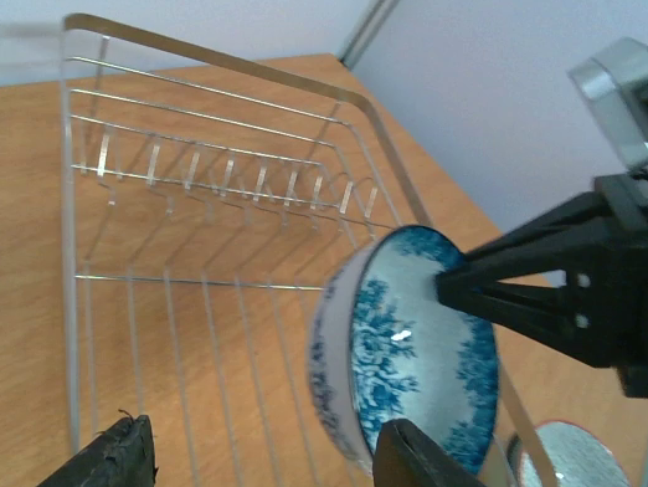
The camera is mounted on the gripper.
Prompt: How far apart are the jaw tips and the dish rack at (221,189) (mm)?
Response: Approx. 416 millimeters

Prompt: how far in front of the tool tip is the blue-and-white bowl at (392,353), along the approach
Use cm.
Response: Approx. 14.0 centimeters

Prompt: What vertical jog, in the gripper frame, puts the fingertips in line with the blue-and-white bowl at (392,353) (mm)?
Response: Down by 77 millimeters

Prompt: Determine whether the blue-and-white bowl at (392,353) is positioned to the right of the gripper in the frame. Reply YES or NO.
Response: YES

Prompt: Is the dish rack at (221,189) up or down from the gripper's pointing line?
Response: Down

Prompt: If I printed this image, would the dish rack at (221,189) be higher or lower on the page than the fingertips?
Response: Higher

